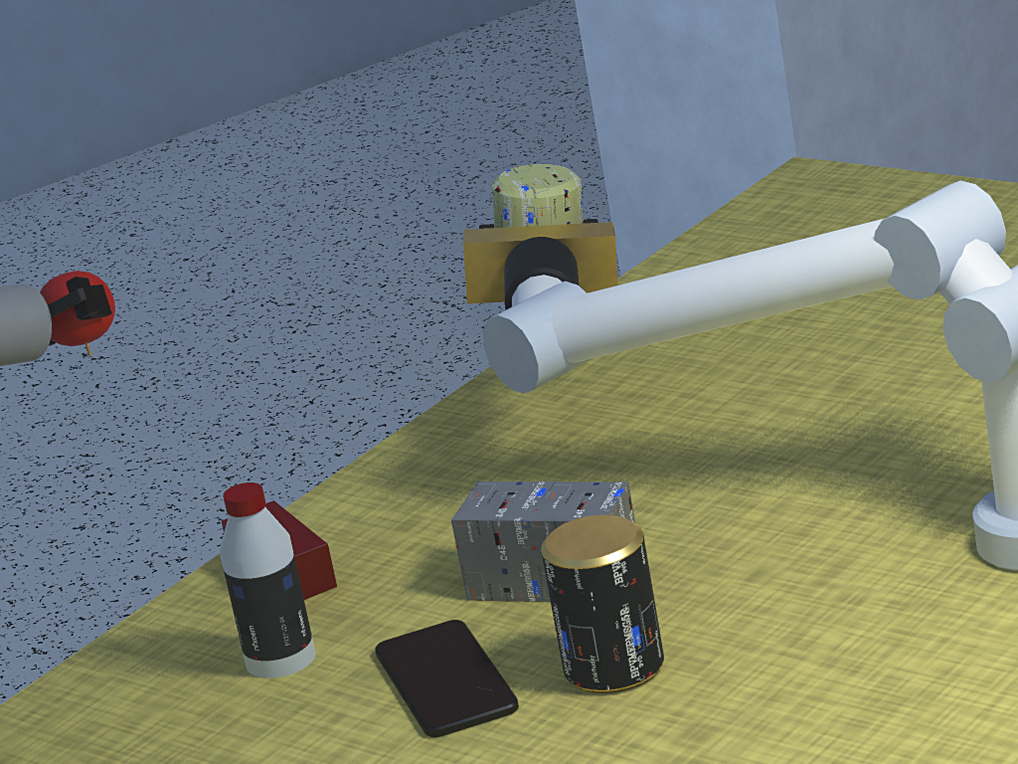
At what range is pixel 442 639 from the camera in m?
2.406

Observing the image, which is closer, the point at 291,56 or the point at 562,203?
the point at 562,203

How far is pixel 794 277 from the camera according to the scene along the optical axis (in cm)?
237.8

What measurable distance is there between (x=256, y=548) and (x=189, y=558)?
201.7 centimetres

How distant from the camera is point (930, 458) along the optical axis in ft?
8.388

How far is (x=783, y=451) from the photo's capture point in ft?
8.565

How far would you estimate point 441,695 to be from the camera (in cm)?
233.0

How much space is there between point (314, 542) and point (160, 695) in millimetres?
184

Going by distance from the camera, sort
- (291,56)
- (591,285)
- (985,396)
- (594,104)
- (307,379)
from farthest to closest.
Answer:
(291,56) > (307,379) > (594,104) > (591,285) > (985,396)

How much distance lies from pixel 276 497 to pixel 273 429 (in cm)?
22.8

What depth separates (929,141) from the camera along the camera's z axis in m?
3.793

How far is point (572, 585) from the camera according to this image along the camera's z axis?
2.273m

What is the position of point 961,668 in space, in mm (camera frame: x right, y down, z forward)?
(318, 202, 2259)

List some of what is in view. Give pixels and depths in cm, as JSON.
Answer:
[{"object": "can", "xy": [602, 603], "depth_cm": 227.4}, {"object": "phone", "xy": [445, 678], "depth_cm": 235.1}]

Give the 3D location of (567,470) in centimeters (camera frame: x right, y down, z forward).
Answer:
(4.8, 7.2, 264.5)

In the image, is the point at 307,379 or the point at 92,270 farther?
the point at 92,270

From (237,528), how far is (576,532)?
0.848 feet

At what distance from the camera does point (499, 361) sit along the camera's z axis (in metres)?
2.510
